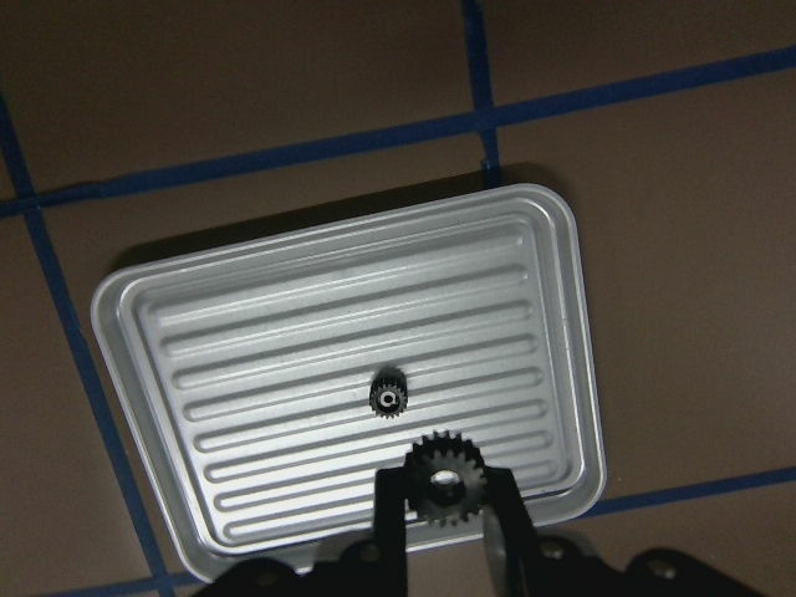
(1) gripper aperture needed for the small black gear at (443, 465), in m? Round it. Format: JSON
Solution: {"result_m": 0.02}
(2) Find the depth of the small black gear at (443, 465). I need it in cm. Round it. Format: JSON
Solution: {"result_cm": 15}
